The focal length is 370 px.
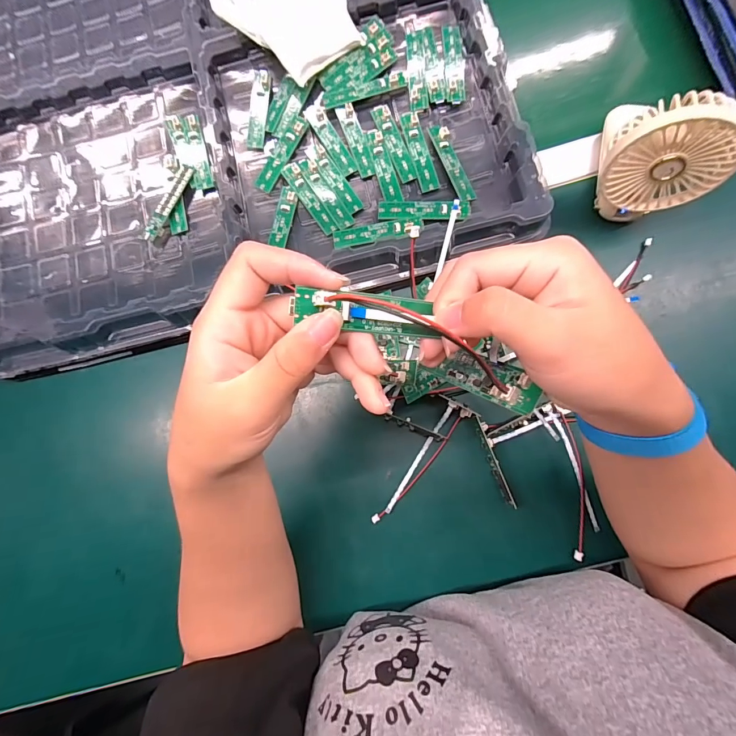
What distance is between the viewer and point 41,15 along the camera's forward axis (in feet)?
1.384

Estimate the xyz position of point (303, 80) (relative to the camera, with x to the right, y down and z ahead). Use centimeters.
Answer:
(-6.3, -27.9, 36.5)

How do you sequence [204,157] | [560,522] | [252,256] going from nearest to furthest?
[252,256]
[560,522]
[204,157]

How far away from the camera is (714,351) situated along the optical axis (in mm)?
347

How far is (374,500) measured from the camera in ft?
1.154

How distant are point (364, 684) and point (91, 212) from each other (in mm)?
477

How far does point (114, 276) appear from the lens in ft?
1.214

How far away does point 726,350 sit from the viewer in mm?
344

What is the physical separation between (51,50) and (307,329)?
0.535m

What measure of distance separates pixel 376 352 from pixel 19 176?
46.8 cm

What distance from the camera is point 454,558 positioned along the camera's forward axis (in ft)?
1.095

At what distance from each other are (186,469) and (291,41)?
0.414m

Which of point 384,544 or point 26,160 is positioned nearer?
point 384,544

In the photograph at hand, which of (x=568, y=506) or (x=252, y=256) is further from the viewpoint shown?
(x=568, y=506)

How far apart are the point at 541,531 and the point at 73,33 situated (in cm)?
71.1

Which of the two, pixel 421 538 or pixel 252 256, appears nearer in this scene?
pixel 252 256

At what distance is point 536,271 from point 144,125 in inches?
17.18

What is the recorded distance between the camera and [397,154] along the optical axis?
36.2 cm

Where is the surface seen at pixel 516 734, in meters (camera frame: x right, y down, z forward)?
(0.072, 0.177, 0.181)

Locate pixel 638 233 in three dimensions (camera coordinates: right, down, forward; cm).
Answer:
(26.2, -13.0, 36.2)

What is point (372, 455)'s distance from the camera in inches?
14.09

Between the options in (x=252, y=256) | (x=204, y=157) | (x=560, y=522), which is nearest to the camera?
(x=252, y=256)

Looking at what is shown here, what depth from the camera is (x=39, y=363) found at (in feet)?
1.217
